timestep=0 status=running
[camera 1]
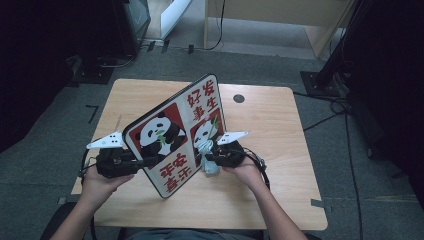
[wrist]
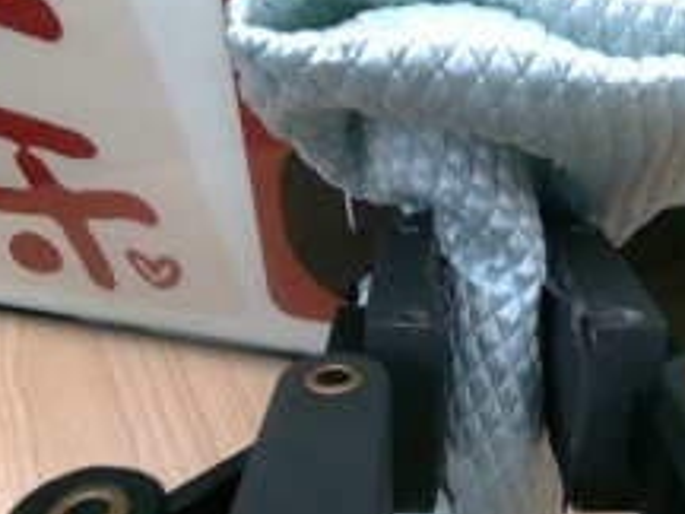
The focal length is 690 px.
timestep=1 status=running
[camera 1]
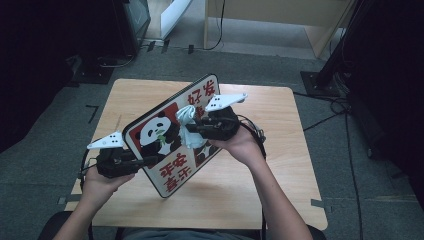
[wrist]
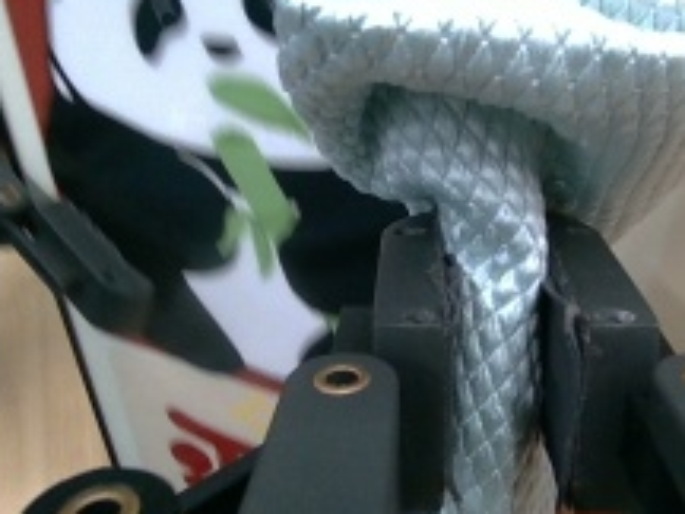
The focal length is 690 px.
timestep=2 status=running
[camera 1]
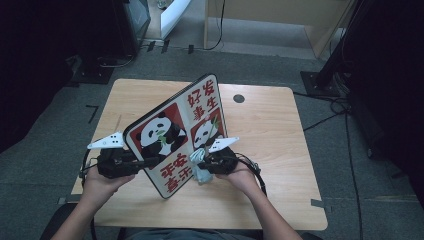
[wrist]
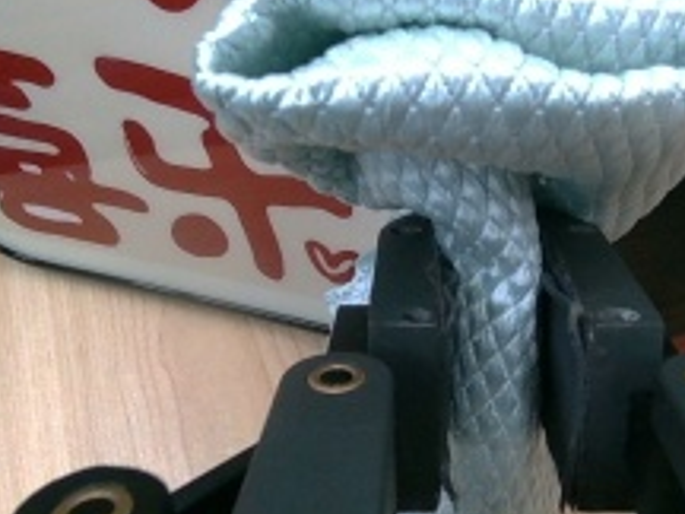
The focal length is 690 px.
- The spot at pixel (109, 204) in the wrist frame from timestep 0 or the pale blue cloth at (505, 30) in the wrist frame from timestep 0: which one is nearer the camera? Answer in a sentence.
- The pale blue cloth at (505, 30) in the wrist frame from timestep 0 sits closer.
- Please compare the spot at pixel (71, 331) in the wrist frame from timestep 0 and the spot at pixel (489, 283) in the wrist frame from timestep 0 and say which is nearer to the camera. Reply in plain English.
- The spot at pixel (489, 283) in the wrist frame from timestep 0, by the look of it.
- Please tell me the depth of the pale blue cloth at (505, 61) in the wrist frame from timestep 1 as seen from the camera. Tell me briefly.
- Maybe 0.072 m.
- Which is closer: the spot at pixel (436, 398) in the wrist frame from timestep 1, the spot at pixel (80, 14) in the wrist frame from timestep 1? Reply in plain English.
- Should be the spot at pixel (436, 398) in the wrist frame from timestep 1.
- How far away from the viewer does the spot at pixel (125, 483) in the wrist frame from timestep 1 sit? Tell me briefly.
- Somewhere near 0.064 m.
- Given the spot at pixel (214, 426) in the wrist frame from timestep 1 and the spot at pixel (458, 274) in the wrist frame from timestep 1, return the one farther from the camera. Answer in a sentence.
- The spot at pixel (214, 426) in the wrist frame from timestep 1 is the more distant one.
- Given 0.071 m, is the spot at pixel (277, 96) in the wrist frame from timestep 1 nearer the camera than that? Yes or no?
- No
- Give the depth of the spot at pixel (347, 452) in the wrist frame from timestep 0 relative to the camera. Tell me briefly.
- Close to 0.061 m.
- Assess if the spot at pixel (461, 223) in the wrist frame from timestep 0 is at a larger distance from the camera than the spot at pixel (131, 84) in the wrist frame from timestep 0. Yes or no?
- No
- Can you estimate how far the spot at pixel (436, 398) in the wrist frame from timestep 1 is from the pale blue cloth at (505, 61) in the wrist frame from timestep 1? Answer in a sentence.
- That's roughly 0.037 m.
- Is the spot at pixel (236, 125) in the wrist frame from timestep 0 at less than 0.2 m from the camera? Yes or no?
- Yes
